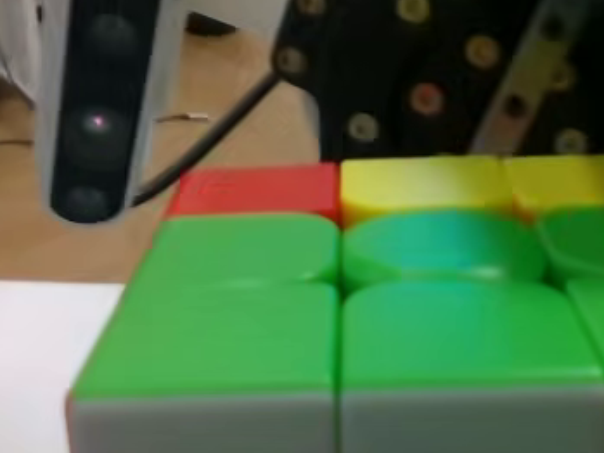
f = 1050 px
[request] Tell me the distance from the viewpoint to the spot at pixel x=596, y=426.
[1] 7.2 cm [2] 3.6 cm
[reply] 1
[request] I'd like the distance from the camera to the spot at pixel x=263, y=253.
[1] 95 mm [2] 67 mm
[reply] 1
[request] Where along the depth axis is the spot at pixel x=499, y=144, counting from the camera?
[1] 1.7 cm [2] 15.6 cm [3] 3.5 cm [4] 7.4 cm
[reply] 2
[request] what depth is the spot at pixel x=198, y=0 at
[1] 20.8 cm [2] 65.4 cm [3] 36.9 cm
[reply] 1
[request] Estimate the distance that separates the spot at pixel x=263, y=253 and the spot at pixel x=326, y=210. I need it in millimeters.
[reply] 13 mm
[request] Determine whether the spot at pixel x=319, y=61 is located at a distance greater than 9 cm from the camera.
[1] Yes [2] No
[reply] 1
